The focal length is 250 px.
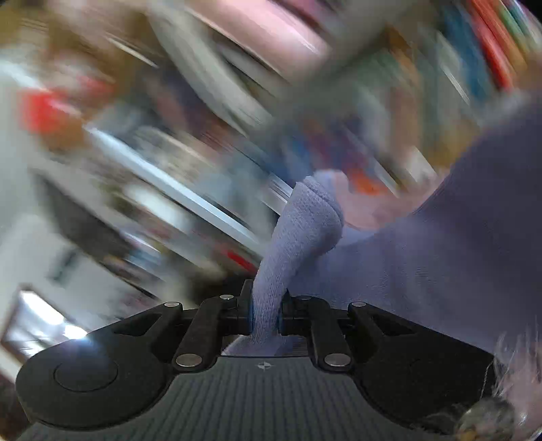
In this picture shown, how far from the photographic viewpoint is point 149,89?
0.399 metres

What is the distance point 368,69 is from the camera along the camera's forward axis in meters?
0.306

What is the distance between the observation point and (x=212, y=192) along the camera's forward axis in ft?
1.968

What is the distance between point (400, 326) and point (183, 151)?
50.6 centimetres

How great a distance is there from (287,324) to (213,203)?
1.723ft

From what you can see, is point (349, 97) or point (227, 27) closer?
point (227, 27)

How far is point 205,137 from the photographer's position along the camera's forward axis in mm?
461

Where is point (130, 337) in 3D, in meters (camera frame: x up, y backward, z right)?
(-0.034, -0.065, -0.040)

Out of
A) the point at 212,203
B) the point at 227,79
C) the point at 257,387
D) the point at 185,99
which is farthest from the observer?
the point at 212,203

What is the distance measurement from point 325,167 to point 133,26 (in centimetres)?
42.6

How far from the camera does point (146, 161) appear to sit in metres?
0.521

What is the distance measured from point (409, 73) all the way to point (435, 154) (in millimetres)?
148

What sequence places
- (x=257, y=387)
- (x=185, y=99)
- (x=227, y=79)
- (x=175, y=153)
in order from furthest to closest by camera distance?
(x=175, y=153) > (x=185, y=99) > (x=227, y=79) > (x=257, y=387)

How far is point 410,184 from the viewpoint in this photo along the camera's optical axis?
390 mm

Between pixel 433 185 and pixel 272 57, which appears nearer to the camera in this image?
pixel 272 57

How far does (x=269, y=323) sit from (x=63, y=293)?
2.946 m

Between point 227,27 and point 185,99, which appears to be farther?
point 185,99

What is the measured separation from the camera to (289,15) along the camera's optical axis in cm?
22.1

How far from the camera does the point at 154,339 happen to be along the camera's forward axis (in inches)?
2.60

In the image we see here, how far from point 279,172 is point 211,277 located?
1.619 ft

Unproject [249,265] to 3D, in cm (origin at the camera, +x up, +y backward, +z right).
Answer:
(-11.8, -75.0, -3.8)

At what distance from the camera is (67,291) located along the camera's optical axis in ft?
6.647

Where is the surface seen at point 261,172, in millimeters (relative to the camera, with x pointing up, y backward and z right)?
(113, -529, 0)
